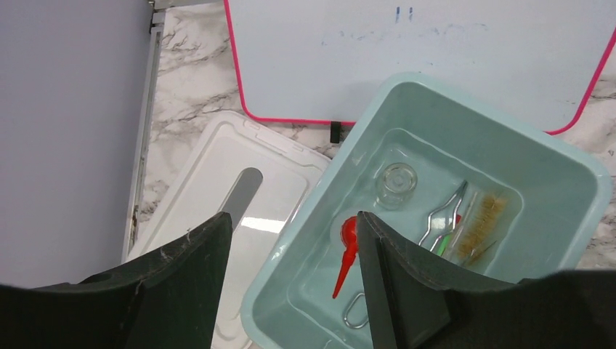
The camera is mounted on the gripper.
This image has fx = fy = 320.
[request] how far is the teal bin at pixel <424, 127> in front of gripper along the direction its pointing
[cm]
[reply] 19.8 centimeters
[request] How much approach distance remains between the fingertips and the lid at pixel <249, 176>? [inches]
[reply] 8.3 inches
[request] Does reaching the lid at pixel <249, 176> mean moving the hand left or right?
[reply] Left
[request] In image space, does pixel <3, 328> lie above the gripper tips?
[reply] No
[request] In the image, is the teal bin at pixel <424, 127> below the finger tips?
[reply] No
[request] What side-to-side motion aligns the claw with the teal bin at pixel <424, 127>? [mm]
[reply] Right: 141 millimeters
